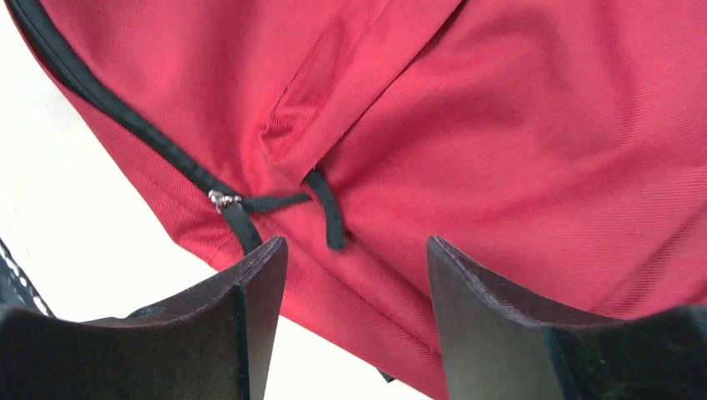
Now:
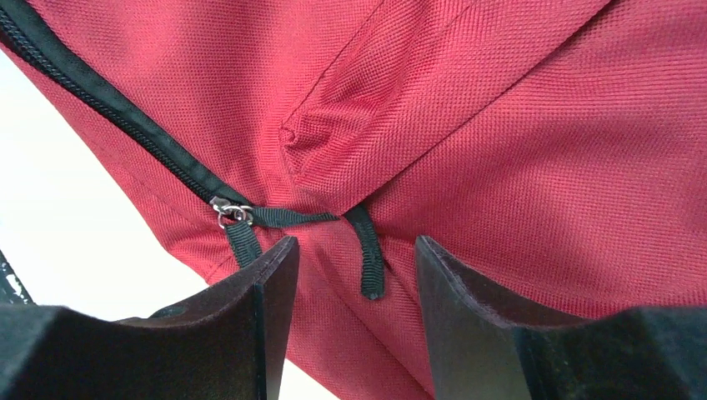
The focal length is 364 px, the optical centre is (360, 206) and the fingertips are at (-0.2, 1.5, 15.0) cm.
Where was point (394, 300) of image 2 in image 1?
[355, 249]
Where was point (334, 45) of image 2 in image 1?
[294, 65]
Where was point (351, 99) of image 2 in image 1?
[304, 102]
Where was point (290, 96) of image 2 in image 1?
[265, 106]
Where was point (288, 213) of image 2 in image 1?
[269, 199]
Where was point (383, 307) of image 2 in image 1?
[346, 257]
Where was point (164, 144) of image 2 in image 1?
[172, 152]
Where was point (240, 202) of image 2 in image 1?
[232, 194]
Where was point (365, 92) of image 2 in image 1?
[313, 95]
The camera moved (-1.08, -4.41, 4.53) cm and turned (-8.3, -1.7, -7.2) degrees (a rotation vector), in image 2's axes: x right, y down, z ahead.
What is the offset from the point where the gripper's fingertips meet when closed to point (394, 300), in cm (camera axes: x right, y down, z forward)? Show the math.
Match in image 1: (355, 249)
Lens distortion: small
Without the rotation = (355, 249) rotated by (8.3, 1.7, 7.2) degrees = (364, 196)
Disparity in y = 196 - 300 = -104 px
Pixels from centre = 196 - 206 = -10 px
Depth = (focal length * move down - pixels from centre * move ahead) / disparity = (364 * (-4.41) - (-10) * 4.53) / (-104) = (-1605.24 - (-45.3)) / (-104) = -1559.94 / (-104) = 15.0 cm
Right of the camera = (x - centre x) * depth / focal length = (394 - 360) * 15.0 / 364 = 1.4 cm
Down from the camera = (y - centre y) * depth / focal length = (300 - 206) * 15.0 / 364 = 3.9 cm
Offset = (right, down, depth) - fingertips = (1.4, 3.9, 15.0) - (-0.2, 1.5, 15.0) = (1.6, 2.4, 0.0) cm
Is that point where the fingertips would close? maybe
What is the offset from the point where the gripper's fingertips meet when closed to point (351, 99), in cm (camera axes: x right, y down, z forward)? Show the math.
Match in image 1: (304, 102)
Lens distortion: small
Without the rotation = (304, 102) rotated by (8.3, 1.7, 7.2) degrees = (330, 37)
Disparity in y = 37 - 99 = -62 px
Pixels from centre = 37 - 206 = -169 px
Depth = (focal length * move down - pixels from centre * move ahead) / disparity = (364 * (-4.41) - (-169) * 4.53) / (-62) = (-1605.24 - (-765.57)) / (-62) = -839.67 / (-62) = 13.5 cm
Right of the camera = (x - centre x) * depth / focal length = (351 - 360) * 13.5 / 364 = -0.3 cm
Down from the camera = (y - centre y) * depth / focal length = (99 - 206) * 13.5 / 364 = -4.0 cm
Offset = (right, down, depth) - fingertips = (-0.3, -4.0, 13.5) - (-0.2, 1.5, 15.0) = (-0.1, -5.5, -1.5) cm
Is that point where the fingertips would close? no
